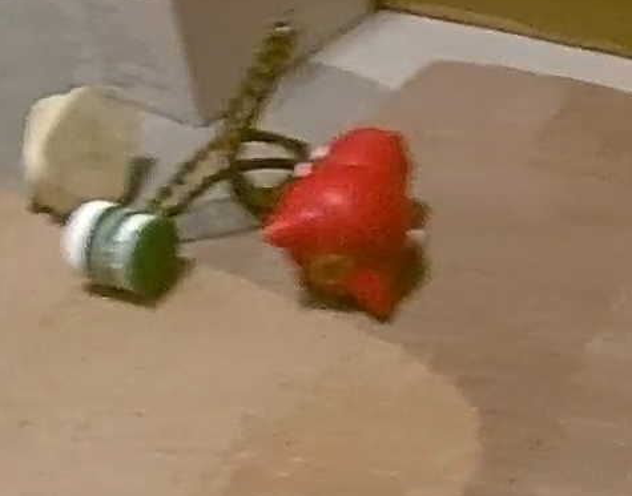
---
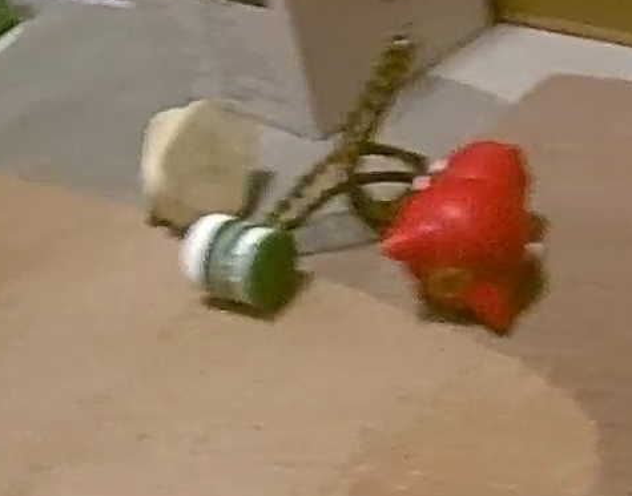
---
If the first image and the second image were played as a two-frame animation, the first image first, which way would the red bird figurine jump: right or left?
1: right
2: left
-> 1
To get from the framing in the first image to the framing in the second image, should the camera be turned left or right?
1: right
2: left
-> 2
